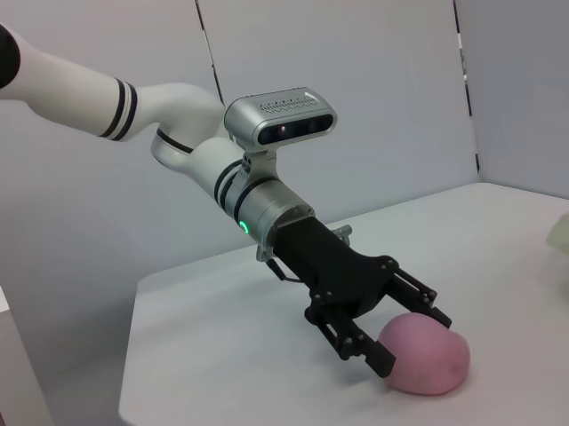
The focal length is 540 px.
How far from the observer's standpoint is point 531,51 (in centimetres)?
74.4

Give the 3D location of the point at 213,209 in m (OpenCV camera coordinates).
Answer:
(-0.125, -0.007, 0.876)

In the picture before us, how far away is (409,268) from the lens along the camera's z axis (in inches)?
24.94

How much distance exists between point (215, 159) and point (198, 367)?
19.9cm

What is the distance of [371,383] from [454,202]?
51.0 cm

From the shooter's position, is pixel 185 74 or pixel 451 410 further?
pixel 185 74

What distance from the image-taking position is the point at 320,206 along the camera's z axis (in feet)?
2.999

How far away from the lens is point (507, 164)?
34.37 inches

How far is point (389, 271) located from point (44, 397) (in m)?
0.708

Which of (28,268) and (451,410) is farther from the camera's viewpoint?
(28,268)

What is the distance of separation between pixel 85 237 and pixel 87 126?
39.2 cm

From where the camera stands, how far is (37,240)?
2.702 feet

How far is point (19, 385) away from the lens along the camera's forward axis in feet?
2.920

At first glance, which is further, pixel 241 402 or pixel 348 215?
pixel 348 215

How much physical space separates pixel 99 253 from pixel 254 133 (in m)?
0.512

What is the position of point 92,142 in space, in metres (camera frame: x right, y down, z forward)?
(-0.297, -0.108, 0.813)

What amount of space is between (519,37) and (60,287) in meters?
0.775

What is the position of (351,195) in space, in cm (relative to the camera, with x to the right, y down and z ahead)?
(10.5, -3.2, 92.2)

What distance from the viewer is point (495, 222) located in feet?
2.395

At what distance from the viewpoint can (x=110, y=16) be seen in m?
0.775

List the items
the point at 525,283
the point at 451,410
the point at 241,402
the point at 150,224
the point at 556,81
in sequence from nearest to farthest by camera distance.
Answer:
1. the point at 451,410
2. the point at 241,402
3. the point at 525,283
4. the point at 556,81
5. the point at 150,224

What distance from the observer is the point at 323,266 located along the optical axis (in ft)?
1.386

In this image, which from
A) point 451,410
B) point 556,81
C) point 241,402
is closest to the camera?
point 451,410
